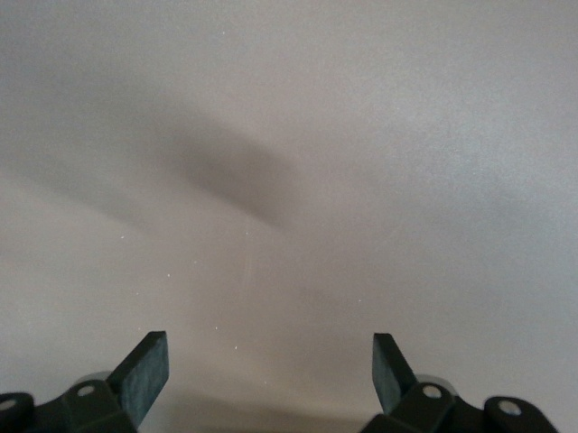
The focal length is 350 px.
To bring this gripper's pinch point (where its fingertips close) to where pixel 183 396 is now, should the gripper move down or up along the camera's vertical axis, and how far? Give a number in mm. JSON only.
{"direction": "down", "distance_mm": 97}

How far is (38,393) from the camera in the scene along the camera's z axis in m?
0.307

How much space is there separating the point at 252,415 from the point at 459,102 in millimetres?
313

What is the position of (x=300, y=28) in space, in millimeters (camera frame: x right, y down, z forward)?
(5, -105, 189)

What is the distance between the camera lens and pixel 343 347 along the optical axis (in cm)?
29.1

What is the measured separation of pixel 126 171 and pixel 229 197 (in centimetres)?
6.7

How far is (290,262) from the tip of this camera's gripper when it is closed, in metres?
0.096

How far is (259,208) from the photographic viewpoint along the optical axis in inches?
9.26

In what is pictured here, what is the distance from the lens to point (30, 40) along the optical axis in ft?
0.620

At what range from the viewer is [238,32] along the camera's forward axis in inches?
7.47

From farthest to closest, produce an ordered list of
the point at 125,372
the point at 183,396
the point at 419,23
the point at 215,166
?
1. the point at 183,396
2. the point at 215,166
3. the point at 419,23
4. the point at 125,372

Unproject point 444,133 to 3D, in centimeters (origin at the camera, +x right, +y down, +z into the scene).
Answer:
(9.5, -5.4, 21.6)

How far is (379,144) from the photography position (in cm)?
21.8

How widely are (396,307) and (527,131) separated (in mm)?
151

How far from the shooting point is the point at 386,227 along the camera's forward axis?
243 mm

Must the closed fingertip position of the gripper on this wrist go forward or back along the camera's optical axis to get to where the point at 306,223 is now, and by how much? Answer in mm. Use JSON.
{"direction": "forward", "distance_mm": 76}

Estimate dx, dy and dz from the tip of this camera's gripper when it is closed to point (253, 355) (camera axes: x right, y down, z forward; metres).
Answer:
(-0.022, 0.052, 0.129)

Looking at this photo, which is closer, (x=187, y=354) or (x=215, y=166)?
(x=215, y=166)

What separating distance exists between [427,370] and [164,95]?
300 millimetres

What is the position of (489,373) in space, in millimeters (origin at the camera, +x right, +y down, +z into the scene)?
(177, 137, 309)

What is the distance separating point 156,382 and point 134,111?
151 mm

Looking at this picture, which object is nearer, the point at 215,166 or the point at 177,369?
the point at 215,166

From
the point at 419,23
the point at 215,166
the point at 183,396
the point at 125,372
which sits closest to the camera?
the point at 125,372

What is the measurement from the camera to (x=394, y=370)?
4.73 inches

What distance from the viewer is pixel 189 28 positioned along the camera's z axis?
188mm

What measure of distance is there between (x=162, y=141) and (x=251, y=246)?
0.298 ft
